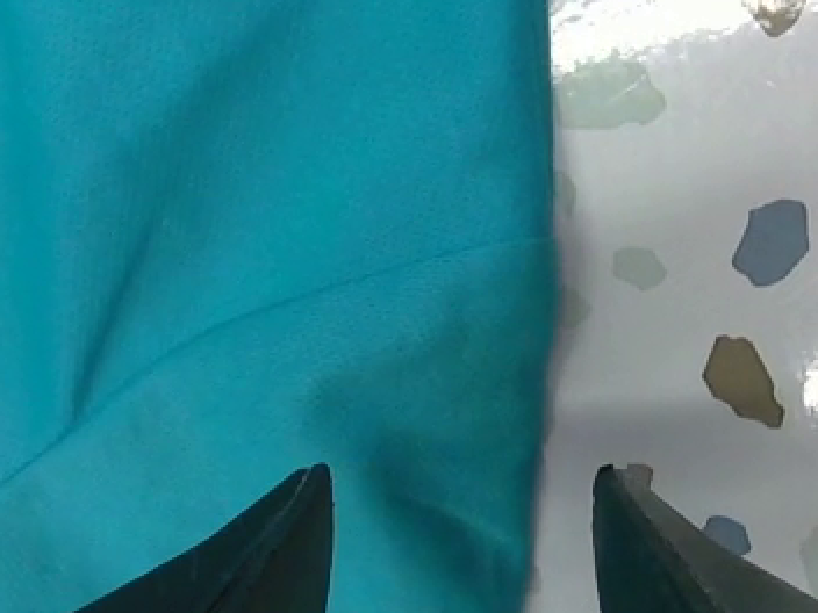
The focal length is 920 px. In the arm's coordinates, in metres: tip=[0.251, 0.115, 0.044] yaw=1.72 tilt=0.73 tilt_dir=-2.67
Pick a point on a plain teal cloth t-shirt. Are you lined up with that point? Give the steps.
Plain teal cloth t-shirt: at (128, 131)
Going straight down, the gripper lands at: (506, 444)
Gap right in the image ≈ -0.073 m
Gap up in the image ≈ 0.060 m
Image right, in the arm's axes = (cos(yaw), sin(yaw)) = (cos(1.72), sin(1.72)) = (-0.149, 0.989)
Image up, in the arm's axes = (-sin(yaw), cos(yaw)) = (-0.989, -0.149)
Move = gap right * image right + gap up * image up = -0.073 * (-0.149, 0.989) + 0.060 * (-0.989, -0.149) = (-0.048, -0.081) m
New position = tip + move = (0.251, 0.115) + (-0.048, -0.081) = (0.203, 0.034) m
Length of the move = sqrt((-0.048)^2 + (-0.081)^2) = 0.094 m
Lined up (within 0.02 m)? 0.094 >= 0.02, so no
